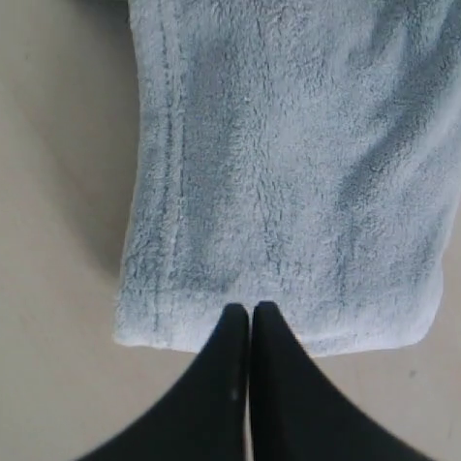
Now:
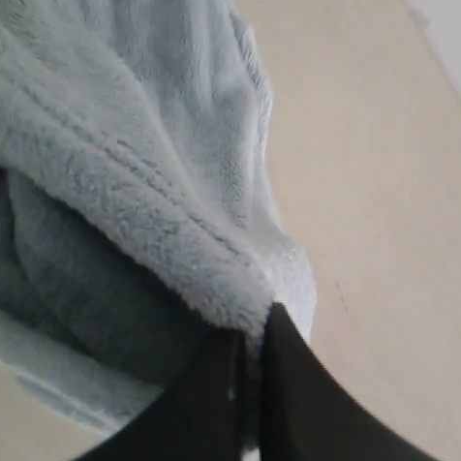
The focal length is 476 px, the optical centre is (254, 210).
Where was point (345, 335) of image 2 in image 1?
out of view
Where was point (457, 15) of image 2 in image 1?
out of view
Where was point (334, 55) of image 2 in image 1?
out of view
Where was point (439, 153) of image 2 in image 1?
out of view
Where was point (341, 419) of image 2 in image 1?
on the gripper
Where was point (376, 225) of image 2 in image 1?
out of view
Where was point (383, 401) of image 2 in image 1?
out of view
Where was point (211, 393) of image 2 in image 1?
on the gripper
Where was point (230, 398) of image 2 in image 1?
on the gripper
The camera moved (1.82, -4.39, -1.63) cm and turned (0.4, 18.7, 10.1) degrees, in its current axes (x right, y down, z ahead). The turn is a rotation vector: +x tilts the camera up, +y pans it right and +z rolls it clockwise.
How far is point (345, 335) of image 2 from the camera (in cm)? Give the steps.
In image 1: out of view, so can't triangulate
Depth by eye: about 37.0 cm
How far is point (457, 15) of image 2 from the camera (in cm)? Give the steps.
In image 1: out of view, so can't triangulate
Depth by eye: about 42.5 cm
